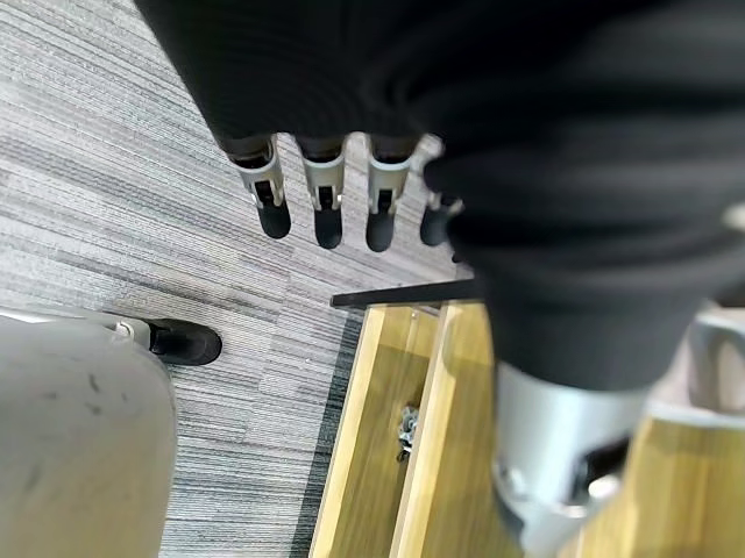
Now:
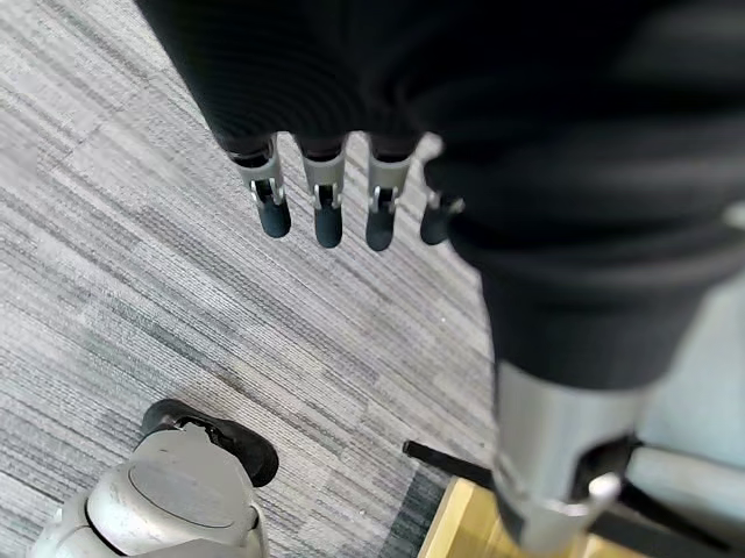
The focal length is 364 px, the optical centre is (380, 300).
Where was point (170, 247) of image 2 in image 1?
[43, 172]
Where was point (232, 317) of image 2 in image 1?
[133, 227]
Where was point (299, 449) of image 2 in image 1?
[238, 326]
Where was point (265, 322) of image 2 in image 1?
[168, 224]
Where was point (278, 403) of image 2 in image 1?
[206, 294]
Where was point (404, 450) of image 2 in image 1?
[331, 304]
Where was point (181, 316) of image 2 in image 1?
[81, 237]
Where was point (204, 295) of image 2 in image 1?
[97, 212]
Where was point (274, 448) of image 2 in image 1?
[214, 330]
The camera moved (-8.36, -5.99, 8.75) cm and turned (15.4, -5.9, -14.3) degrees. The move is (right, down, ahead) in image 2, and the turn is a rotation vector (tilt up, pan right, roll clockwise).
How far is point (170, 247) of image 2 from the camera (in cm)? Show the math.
In image 1: (43, 172)
Lens distortion: small
Without the rotation = (43, 172) rotated by (-15.4, 5.9, 14.3) degrees = (152, 217)
Disparity in y = 217 - 247 = -30 px
Pixels from centre = 217 - 300 = -83 px
Depth = (focal length * move down - pixels from centre * move ahead) / disparity = (364 * (-5.99) - (-83) * 8.75) / (-30) = (-2180.36 - (-726.25)) / (-30) = -1454.11 / (-30) = 48.5 cm
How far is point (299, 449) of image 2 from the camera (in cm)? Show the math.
In image 1: (238, 326)
Lens distortion: small
Without the rotation = (238, 326) rotated by (-15.4, 5.9, 14.3) degrees = (260, 392)
Disparity in y = 392 - 449 = -57 px
Pixels from centre = 392 - 300 = 92 px
Depth = (focal length * move down - pixels from centre * move ahead) / disparity = (364 * (-5.99) - 92 * 8.75) / (-57) = (-2180.36 - 805) / (-57) = -2985.36 / (-57) = 52.4 cm
